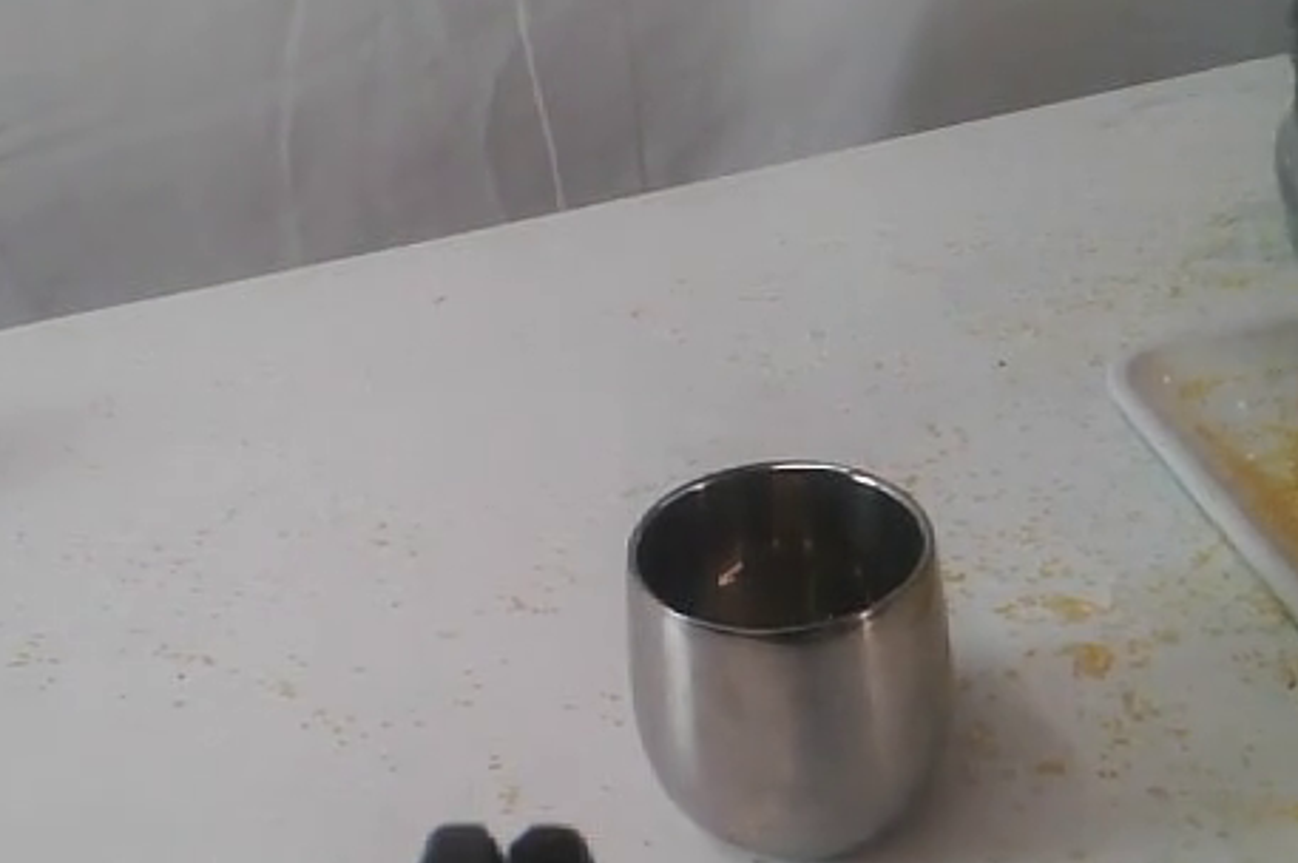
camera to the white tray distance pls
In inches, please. Looks like 17.9 in.
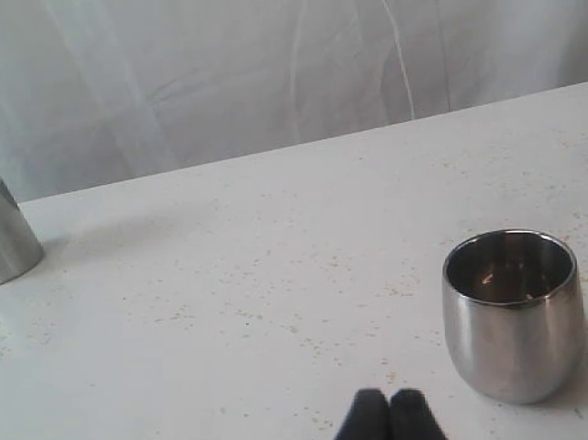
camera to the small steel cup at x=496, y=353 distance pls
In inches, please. Looks like 11.7 in.
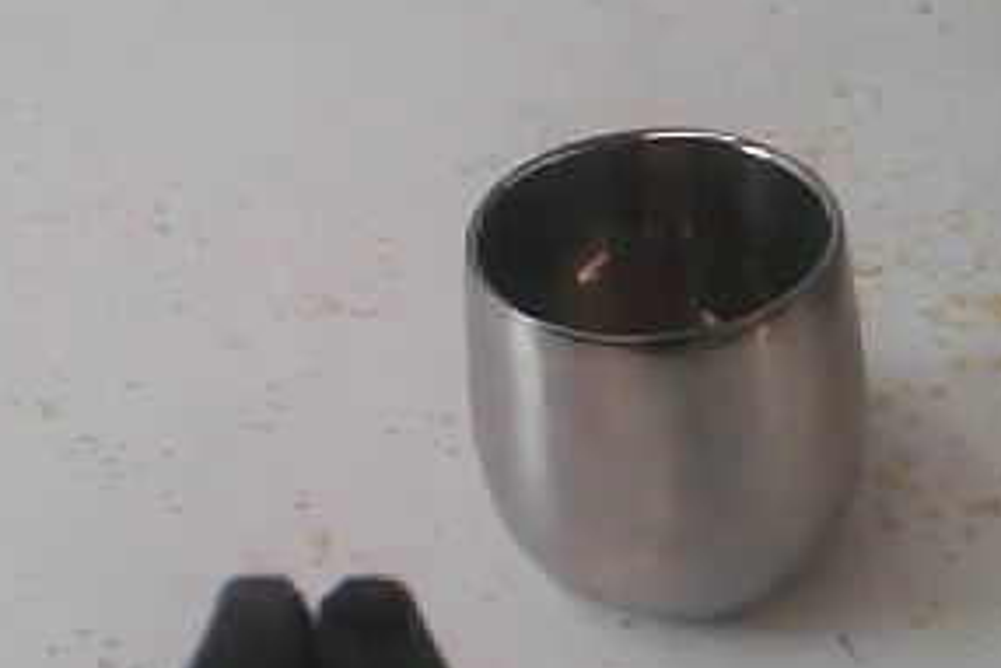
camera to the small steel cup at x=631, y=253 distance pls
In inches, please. Looks like 13.5 in.
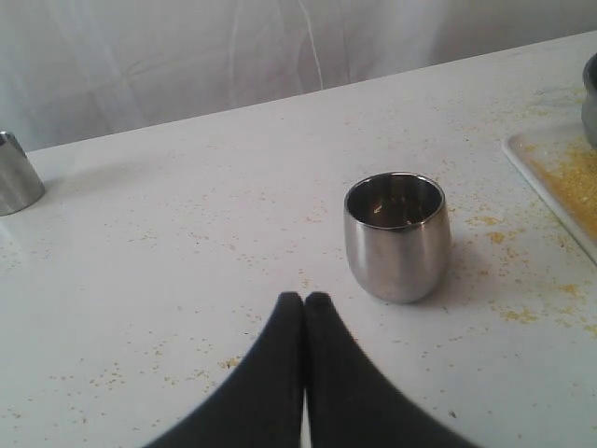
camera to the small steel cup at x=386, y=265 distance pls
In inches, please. Looks like 11.7 in.
